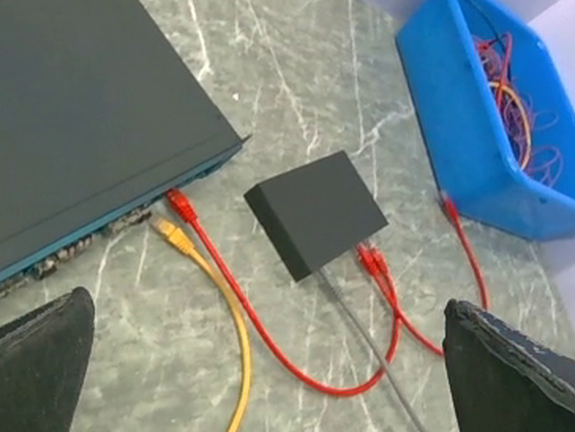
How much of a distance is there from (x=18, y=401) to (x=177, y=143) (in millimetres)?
421

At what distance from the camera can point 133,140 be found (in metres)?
0.488

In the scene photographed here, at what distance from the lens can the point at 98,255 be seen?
0.471 meters

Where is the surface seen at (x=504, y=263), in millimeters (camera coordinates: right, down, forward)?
(316, 69, 896)

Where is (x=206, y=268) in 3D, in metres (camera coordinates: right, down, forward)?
(-0.069, 0.045, 0.528)

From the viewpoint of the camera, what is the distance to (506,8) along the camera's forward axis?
3.350 feet

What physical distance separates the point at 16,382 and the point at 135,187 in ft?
1.210

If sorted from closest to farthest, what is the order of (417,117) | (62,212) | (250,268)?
(62,212) < (250,268) < (417,117)

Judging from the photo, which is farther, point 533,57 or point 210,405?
point 533,57

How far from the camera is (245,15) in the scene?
2.456 ft

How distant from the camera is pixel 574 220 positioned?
0.891 metres

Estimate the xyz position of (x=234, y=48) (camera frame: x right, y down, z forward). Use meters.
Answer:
(-0.060, -0.188, 0.704)

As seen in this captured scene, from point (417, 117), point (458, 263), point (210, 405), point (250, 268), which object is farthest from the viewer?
point (417, 117)

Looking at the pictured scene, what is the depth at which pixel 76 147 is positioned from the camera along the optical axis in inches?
17.73

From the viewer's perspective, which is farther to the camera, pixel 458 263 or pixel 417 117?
pixel 417 117

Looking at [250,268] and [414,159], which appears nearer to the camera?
[250,268]

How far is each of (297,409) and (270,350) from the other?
0.189 feet

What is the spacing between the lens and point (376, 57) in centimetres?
92.4

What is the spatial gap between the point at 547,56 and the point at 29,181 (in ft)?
3.079

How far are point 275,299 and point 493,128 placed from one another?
1.271 ft

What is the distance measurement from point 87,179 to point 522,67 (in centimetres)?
88.6

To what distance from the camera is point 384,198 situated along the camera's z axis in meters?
0.764

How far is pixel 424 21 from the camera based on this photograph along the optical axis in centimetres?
93.3
